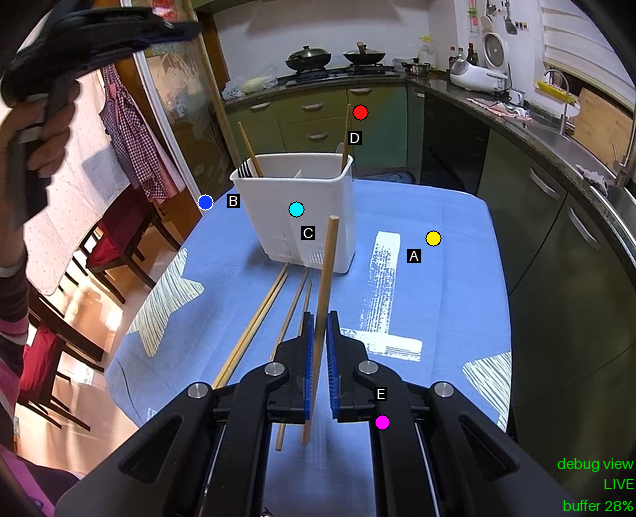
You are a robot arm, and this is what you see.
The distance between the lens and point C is 277 mm.
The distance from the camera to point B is 1267 mm.
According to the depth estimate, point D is 1367 mm from the camera.
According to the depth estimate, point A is 367 mm from the camera.
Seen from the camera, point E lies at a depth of 54 mm.
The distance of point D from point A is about 1372 mm.
